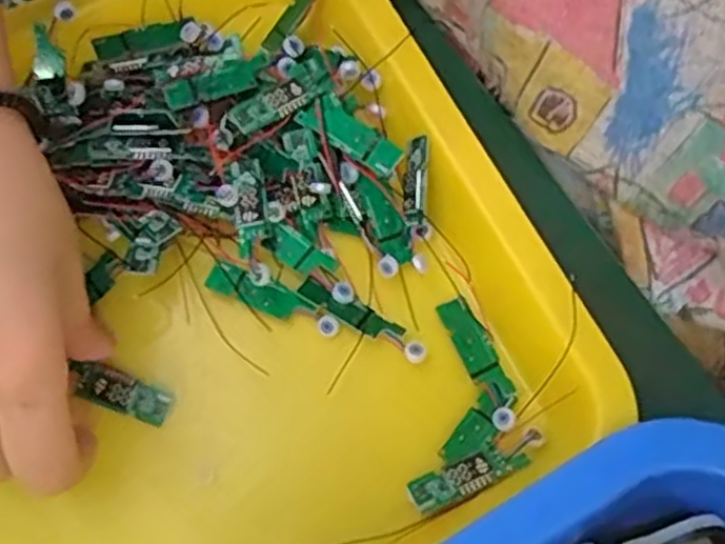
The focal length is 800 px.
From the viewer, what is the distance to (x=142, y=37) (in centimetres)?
31.7

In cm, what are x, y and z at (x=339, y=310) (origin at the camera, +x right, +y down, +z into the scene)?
(-0.9, 1.4, 29.7)

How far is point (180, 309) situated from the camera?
301 mm

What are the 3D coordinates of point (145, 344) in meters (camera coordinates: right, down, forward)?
(-0.082, 0.028, 0.303)

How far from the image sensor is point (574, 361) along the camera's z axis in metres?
0.27

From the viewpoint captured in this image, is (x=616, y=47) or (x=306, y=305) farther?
(x=306, y=305)

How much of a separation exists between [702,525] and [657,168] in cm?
12.3

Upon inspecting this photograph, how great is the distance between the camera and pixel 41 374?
0.22 meters

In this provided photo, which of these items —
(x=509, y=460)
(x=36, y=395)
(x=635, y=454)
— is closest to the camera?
(x=36, y=395)

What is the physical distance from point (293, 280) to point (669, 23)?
0.15m

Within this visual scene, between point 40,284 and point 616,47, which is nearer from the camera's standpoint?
point 40,284

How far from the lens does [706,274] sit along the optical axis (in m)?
0.32

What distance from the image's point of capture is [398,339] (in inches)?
11.63

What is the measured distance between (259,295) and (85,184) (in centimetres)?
7.6

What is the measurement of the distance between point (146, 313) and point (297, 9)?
0.464 feet

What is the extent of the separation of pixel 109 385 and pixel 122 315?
2.7 centimetres

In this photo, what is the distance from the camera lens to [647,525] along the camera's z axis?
0.26 m

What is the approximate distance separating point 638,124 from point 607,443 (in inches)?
4.39

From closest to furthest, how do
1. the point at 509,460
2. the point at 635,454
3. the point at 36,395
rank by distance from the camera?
1. the point at 36,395
2. the point at 635,454
3. the point at 509,460

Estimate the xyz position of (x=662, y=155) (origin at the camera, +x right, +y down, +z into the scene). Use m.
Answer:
(0.106, -0.041, 0.282)

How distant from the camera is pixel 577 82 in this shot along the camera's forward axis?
0.28m

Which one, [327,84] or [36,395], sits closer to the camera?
[36,395]

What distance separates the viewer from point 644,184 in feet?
0.98
